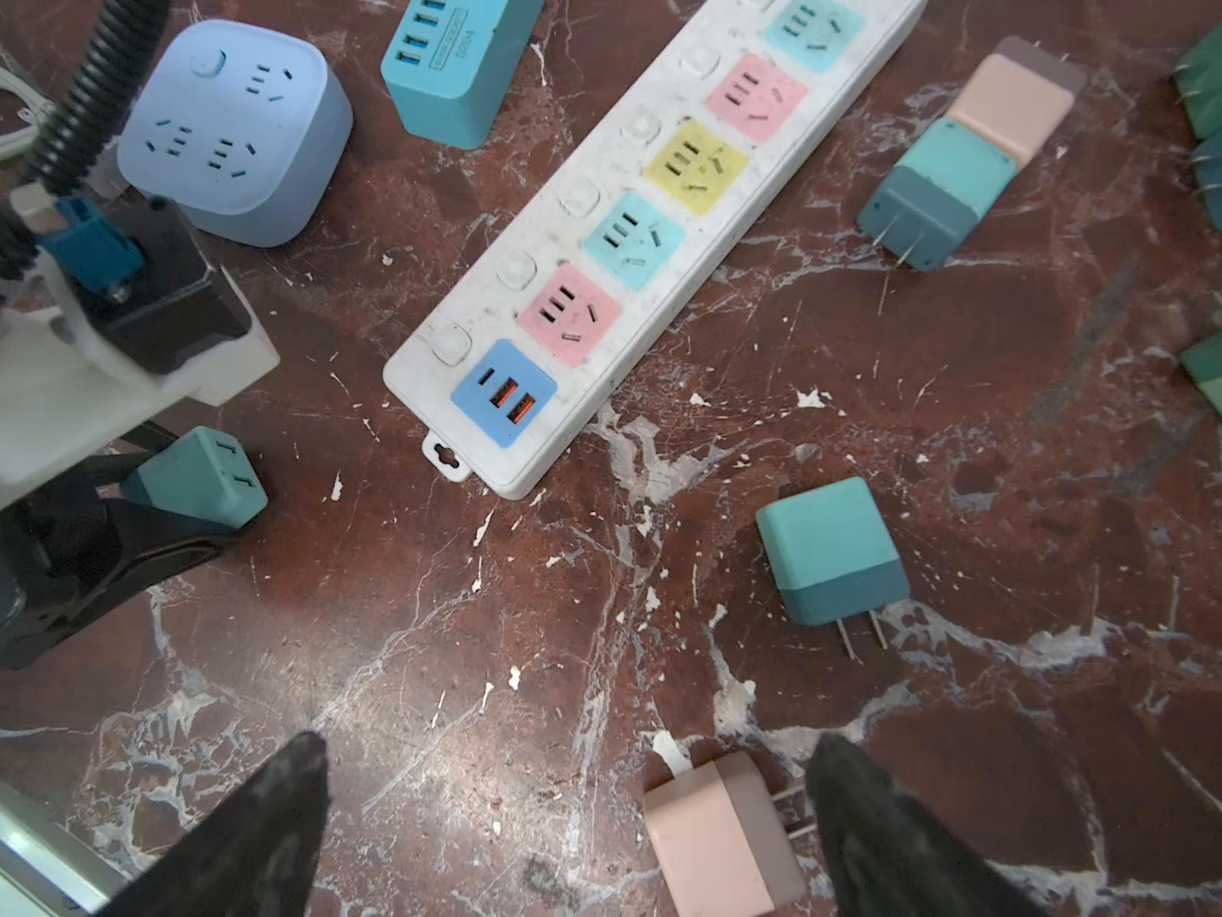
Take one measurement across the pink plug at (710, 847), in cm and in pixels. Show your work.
Physical size ≈ 4.6 cm
Opposite edges: (660, 867), (781, 820)
Apparent size = √((781 - 660)² + (867 - 820)²) = 130 px
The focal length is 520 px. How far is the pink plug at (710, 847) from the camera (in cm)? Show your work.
Depth = focal length × physical size / apparent size = 520 × 4.6 / 130 = 18.4 cm
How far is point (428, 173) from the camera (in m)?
0.278
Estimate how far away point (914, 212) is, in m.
0.221
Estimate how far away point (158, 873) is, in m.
0.065
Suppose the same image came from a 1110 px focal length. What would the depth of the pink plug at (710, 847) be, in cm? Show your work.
Depth = focal length × physical size / apparent size = 1110 × 4.6 / 130 = 39.3 cm
